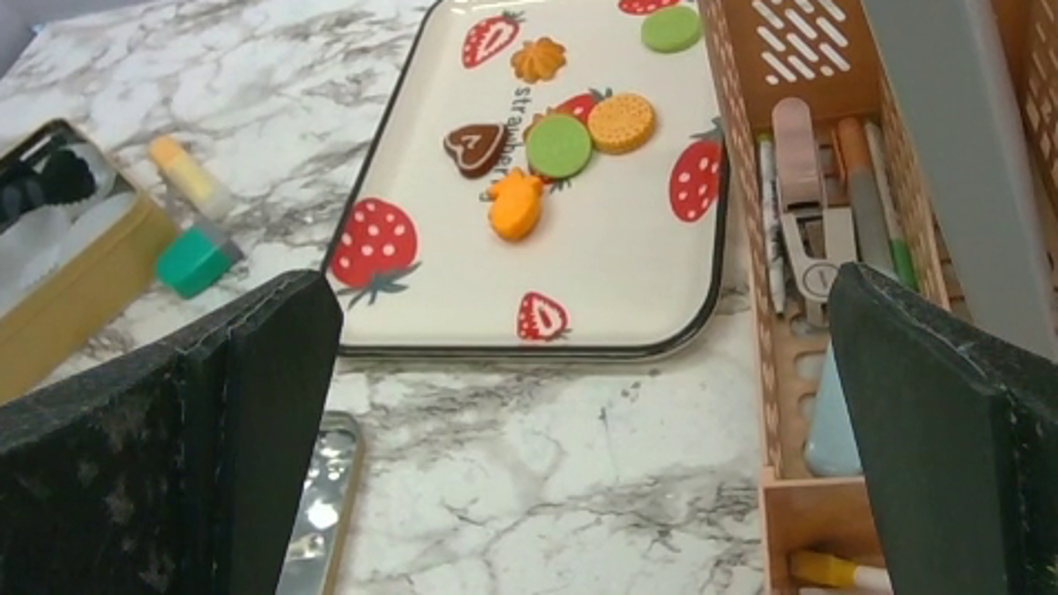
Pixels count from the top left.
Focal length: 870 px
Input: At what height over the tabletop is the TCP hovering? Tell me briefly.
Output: To bring its tips level with the tabletop, the hand must descend 30.3 centimeters.
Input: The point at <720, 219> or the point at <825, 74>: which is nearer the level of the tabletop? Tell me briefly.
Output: Of the point at <720, 219> and the point at <825, 74>, the point at <720, 219> is lower.
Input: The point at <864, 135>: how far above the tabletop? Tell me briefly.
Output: The point at <864, 135> is 1.8 centimeters above the tabletop.
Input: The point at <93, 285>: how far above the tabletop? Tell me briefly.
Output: Measured up from the tabletop, the point at <93, 285> is at 3.3 centimeters.
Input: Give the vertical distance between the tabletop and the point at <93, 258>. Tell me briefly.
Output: Relative to the tabletop, the height of the point at <93, 258> is 4.9 centimeters.
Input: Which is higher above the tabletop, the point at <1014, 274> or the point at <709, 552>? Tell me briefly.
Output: The one that's higher is the point at <1014, 274>.
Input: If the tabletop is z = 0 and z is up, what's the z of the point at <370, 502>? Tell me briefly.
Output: Relative to the tabletop, the height of the point at <370, 502> is 0.0 centimeters.
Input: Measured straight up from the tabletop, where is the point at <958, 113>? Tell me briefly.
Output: The point at <958, 113> is 26.1 centimeters above the tabletop.
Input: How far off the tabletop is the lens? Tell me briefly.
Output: The lens's height over the tabletop is 42.2 centimeters.
